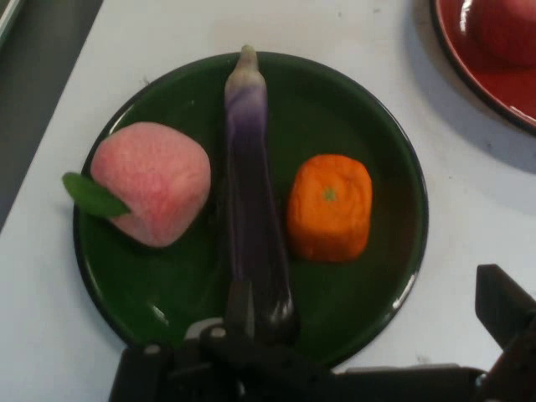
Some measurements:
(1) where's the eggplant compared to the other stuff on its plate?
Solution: it's lying between the pink peach and the orange fruit.
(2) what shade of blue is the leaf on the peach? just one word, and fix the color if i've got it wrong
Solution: green
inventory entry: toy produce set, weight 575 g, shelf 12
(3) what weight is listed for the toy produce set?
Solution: the toy produce set is listed at 575 g.
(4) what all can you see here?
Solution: there's a peach, an eggplant and an orange fruit on a plate, plus part of a red dish, a white surface and some black gripper parts.
(5) Looking at the picture, what's the actual width of the orange toy at [330, 207]?
Solution: About 0.051 meters, judging by the image.
